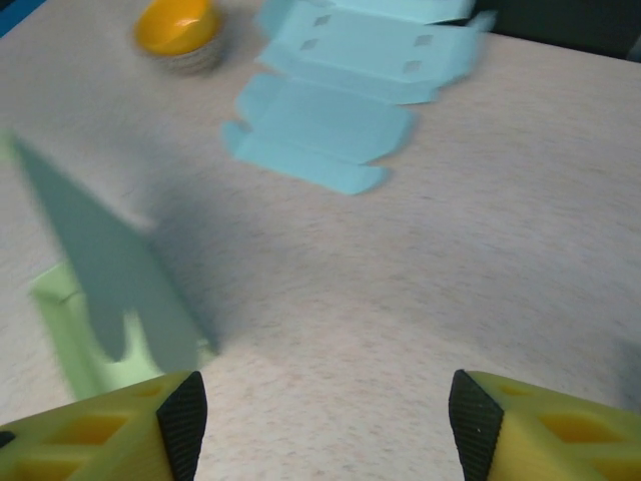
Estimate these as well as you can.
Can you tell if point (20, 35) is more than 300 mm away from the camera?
Yep
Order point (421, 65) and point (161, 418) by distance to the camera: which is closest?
Point (161, 418)
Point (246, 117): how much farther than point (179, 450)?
~394 mm
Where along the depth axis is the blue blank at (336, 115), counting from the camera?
~471 mm
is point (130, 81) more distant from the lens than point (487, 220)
Yep
